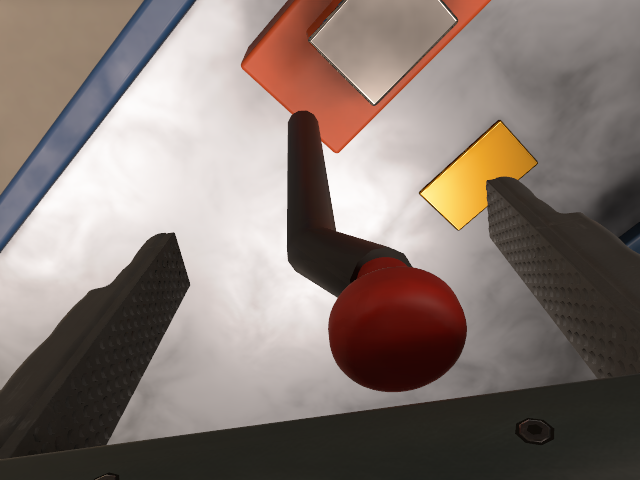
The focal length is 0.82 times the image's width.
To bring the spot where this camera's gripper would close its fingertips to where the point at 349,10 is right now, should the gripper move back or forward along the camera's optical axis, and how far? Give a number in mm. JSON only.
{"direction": "forward", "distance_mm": 52}

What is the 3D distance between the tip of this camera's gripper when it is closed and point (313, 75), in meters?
0.137

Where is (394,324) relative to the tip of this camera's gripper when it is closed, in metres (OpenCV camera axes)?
(0.009, 0.017, -0.114)

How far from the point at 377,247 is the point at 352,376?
30mm

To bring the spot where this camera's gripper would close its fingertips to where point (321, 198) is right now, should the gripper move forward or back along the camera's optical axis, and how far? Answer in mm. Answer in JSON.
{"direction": "back", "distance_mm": 33}

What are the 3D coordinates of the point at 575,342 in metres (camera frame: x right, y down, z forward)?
(0.064, 0.026, 0.133)

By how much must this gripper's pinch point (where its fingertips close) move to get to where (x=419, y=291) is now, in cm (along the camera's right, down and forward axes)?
(1.3, 1.1, -11.6)

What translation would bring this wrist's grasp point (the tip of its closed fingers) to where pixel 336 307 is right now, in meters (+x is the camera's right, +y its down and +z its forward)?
(-0.002, 0.015, -0.110)

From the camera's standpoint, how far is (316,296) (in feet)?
1.494

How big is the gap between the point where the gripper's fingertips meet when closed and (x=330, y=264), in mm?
84

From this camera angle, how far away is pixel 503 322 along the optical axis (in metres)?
0.479

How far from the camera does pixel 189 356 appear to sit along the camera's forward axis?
0.480 m

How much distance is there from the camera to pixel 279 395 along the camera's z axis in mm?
508

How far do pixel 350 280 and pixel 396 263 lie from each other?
1.0 cm

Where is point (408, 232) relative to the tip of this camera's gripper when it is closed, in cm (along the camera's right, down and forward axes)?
(6.7, -0.4, 22.2)

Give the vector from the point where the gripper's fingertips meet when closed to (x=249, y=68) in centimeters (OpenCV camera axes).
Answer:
(-4.5, -9.7, 9.7)

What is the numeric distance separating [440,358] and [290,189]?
4.07 inches

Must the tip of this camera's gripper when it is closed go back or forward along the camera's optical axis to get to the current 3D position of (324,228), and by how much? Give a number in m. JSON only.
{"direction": "back", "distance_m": 0.059}

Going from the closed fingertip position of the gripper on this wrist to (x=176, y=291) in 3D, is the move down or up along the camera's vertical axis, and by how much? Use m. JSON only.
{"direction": "down", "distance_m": 0.022}

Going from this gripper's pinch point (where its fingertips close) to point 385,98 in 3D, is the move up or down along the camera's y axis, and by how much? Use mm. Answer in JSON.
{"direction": "up", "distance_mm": 83}
